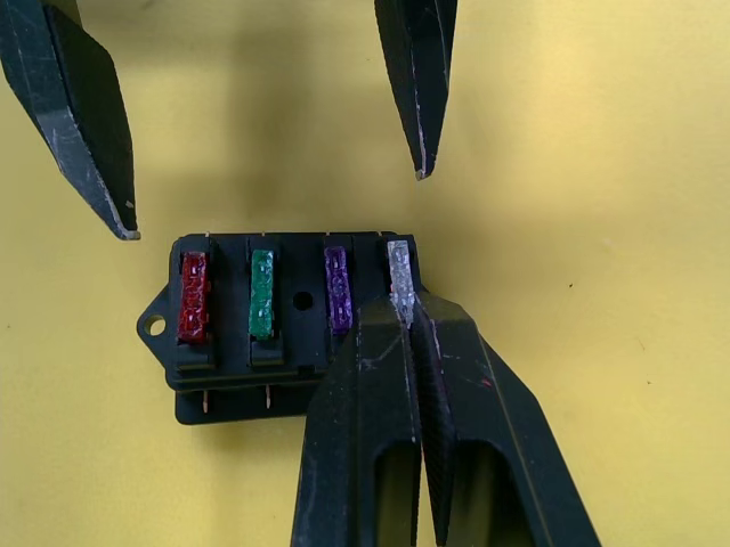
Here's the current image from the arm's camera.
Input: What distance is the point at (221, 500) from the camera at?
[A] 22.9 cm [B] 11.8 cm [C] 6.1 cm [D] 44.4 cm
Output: [B] 11.8 cm
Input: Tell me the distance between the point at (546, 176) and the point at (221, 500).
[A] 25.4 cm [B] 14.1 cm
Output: [B] 14.1 cm
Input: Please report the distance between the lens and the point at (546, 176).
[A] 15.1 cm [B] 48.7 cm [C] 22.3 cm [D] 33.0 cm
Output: [A] 15.1 cm
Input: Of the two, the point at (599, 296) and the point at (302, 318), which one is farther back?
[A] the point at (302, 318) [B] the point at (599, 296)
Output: [B] the point at (599, 296)
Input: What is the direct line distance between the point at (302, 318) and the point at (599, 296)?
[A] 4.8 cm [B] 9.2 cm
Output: [B] 9.2 cm
